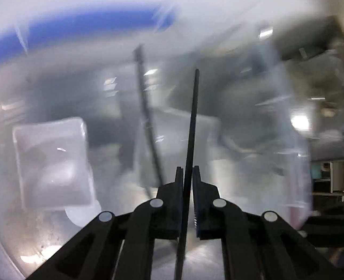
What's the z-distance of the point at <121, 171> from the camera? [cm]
About 17.5 centimeters

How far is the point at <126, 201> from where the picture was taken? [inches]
About 6.8 inches

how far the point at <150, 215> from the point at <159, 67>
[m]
About 0.189 meters

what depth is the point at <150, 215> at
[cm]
About 6.9 centimeters

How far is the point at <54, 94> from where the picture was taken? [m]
About 0.149 meters

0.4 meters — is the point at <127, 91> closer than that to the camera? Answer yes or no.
Yes

